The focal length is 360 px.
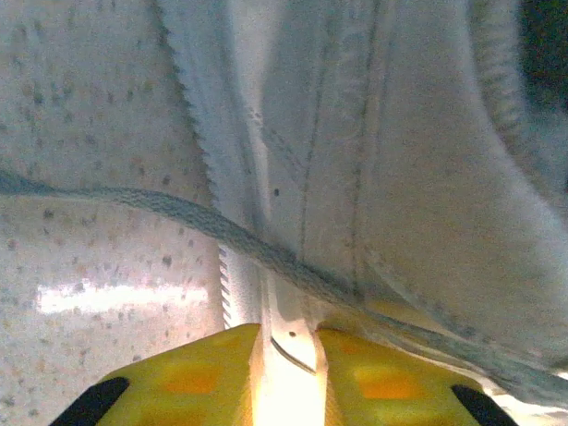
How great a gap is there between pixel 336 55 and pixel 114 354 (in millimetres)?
123

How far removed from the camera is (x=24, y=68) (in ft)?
0.299

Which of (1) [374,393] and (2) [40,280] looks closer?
(1) [374,393]

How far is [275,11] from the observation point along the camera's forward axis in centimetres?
9.7

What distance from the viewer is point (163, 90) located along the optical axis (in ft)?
0.353

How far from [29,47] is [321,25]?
0.074 metres

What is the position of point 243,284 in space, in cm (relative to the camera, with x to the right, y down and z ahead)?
(-1.4, 2.5, 12.8)

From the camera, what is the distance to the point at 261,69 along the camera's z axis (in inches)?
3.98

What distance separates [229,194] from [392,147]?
5.1 cm

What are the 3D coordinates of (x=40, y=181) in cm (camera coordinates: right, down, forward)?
(-6.9, -0.9, 10.1)

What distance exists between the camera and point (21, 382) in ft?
0.383

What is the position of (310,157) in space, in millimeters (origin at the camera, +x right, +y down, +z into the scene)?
(7, -15, 96)

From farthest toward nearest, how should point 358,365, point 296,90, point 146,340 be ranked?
point 146,340
point 296,90
point 358,365

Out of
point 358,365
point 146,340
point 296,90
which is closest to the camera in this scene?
point 358,365

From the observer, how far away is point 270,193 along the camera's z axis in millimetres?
103

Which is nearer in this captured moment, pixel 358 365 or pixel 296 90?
pixel 358 365

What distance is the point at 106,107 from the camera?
102 millimetres

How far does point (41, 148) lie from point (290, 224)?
7.2 centimetres

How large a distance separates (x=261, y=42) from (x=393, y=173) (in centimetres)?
5.1

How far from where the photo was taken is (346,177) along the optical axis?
9.3 cm

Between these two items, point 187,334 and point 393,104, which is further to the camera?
point 187,334

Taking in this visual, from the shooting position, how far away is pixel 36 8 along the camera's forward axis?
0.089 metres

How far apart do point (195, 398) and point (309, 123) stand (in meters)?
0.069
